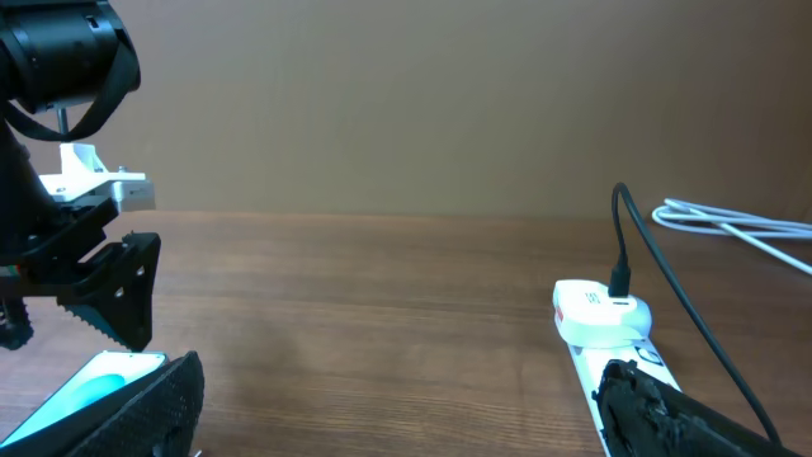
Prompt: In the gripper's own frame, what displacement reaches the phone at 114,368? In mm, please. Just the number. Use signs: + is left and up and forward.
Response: [244, -181, 190]

